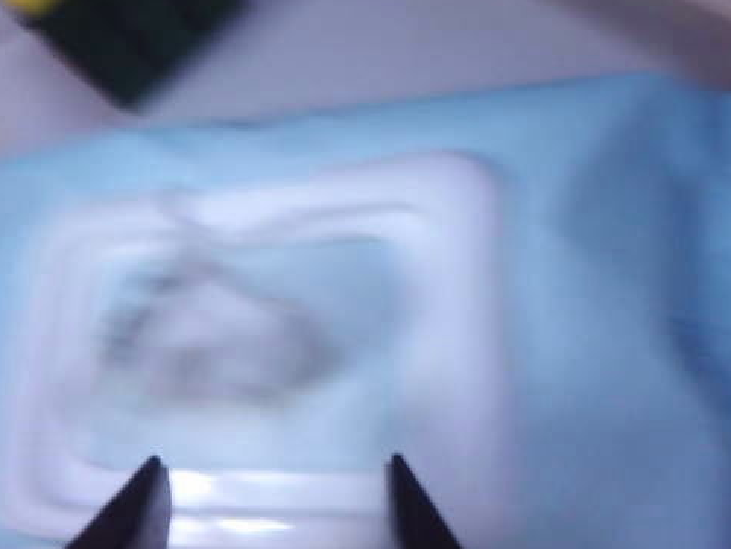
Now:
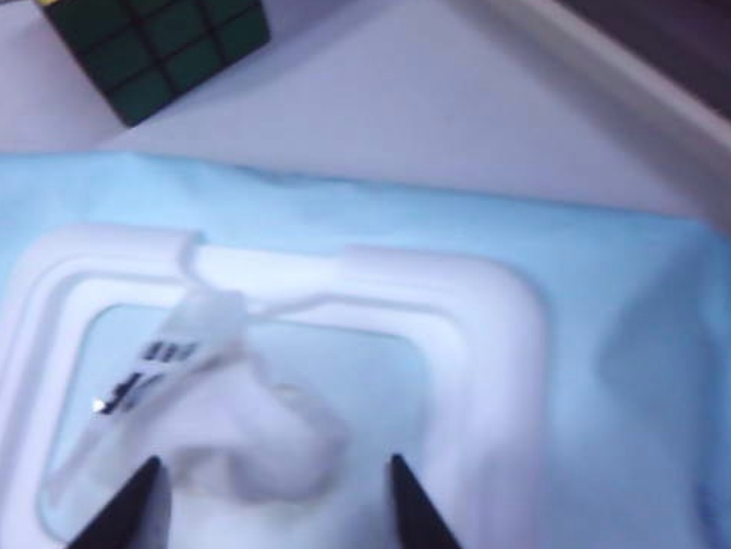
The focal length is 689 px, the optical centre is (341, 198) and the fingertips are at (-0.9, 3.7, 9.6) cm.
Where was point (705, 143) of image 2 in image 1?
out of view
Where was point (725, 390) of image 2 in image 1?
[698, 226]
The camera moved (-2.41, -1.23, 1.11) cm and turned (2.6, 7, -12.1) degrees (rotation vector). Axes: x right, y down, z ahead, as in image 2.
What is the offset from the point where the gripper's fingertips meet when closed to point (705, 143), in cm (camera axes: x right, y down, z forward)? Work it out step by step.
Match in image 1: out of view, so can't triangulate
Depth ≈ 18.3 cm
Right of the camera = (x − centre x) × depth / focal length = (705 − 341) × 18.3 / 689 = 9.7 cm
Down from the camera = (y − centre y) × depth / focal length = (143 − 198) × 18.3 / 689 = -1.5 cm
From the fingertips = (right, down, depth) − fingertips = (9.7, -1.5, 18.3) − (-0.9, 3.7, 9.6) = (10.6, -5.2, 8.7) cm
Between the fingers? no
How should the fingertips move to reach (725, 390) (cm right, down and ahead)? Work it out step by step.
Match in image 1: (698, 226)
Lens distortion: small
Corrected for the turn = (698, 226) rotated by (-2.6, -7, 12.1) degrees = (583, 317)
Disparity in x = 583 − 725 = -142 px
Pixels from centre = 583 − 341 = 242 px
Depth = (focal length × move right − pixels from centre × move ahead) / disparity = (689 × (-2.41) − 242 × 1.11) / (-142) = (-1660.49 − 268.62) / (-142) = -1929.11 / (-142) = 13.6 cm
Right of the camera = (x − centre x) × depth / focal length = (725 − 341) × 13.6 / 689 = 7.6 cm
Down from the camera = (y − centre y) × depth / focal length = (390 − 198) × 13.6 / 689 = 3.8 cm
From the fingertips = (right, down, depth) − fingertips = (7.6, 3.8, 13.6) − (-0.9, 3.7, 9.6) = (8.5, 0.1, 4.0) cm
Between the fingers? no
